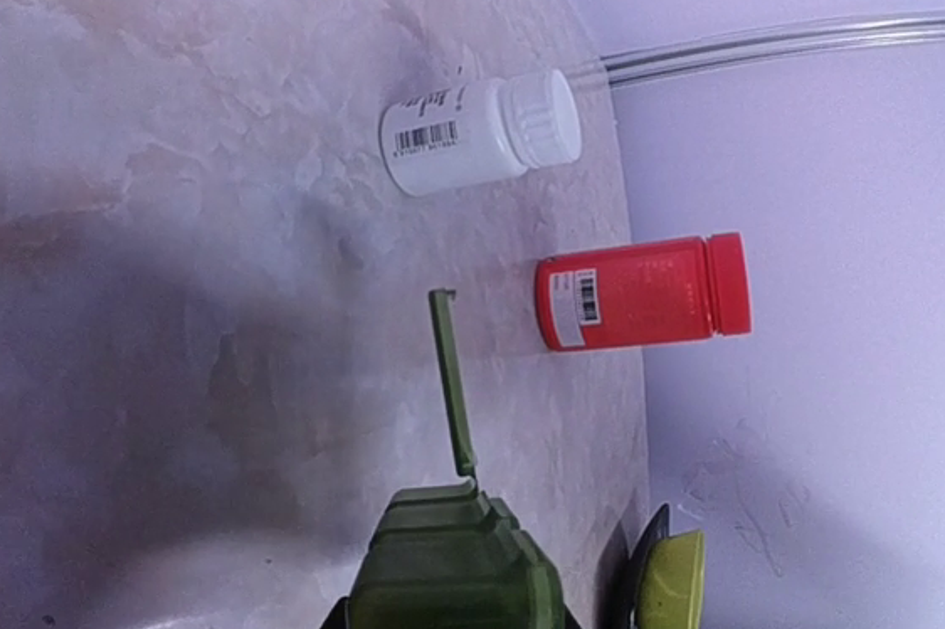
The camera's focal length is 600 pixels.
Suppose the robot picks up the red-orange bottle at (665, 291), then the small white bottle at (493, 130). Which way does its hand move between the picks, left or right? left
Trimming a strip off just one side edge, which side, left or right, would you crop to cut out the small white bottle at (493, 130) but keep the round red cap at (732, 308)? left
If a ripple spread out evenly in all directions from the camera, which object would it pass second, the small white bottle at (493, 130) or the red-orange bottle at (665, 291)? the red-orange bottle
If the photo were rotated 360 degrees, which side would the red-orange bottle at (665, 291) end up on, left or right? right
